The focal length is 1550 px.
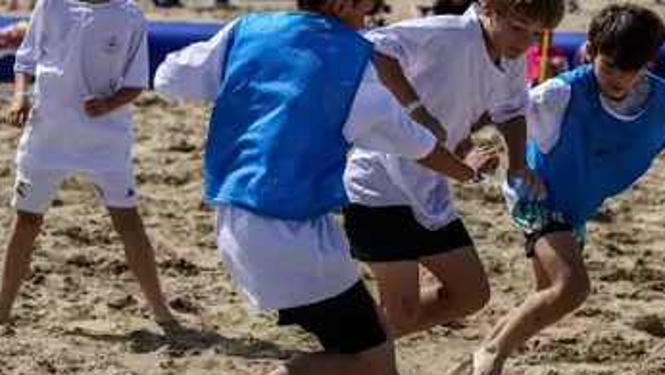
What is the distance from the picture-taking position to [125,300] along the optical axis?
252 inches

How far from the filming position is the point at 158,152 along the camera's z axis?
9749 millimetres

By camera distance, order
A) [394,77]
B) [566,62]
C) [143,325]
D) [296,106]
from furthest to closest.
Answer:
[566,62] → [143,325] → [394,77] → [296,106]

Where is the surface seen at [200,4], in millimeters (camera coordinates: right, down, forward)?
(-1871, -2599, 22216)

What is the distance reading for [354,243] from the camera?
471 centimetres

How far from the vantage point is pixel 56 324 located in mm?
6064

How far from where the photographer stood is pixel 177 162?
944cm

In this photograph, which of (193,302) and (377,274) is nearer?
(377,274)

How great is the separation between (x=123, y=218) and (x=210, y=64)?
7.33ft

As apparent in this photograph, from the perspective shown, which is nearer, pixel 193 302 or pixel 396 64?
pixel 396 64

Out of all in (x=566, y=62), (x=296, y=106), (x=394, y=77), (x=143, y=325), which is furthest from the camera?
(x=566, y=62)

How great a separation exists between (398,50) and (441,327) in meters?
1.81

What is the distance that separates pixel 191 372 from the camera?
5415mm

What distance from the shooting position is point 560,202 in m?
4.84

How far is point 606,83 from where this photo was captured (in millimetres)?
4721

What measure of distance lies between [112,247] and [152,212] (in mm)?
792

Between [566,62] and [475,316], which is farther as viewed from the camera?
[566,62]

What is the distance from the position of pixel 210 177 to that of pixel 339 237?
34 centimetres

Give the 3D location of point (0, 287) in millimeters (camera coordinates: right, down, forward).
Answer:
(-1266, 382, 5988)

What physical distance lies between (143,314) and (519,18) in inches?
96.1

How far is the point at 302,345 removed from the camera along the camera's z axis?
5.84 metres

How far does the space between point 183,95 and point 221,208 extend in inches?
11.7

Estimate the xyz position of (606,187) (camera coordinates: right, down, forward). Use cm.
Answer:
(87, 0, 492)
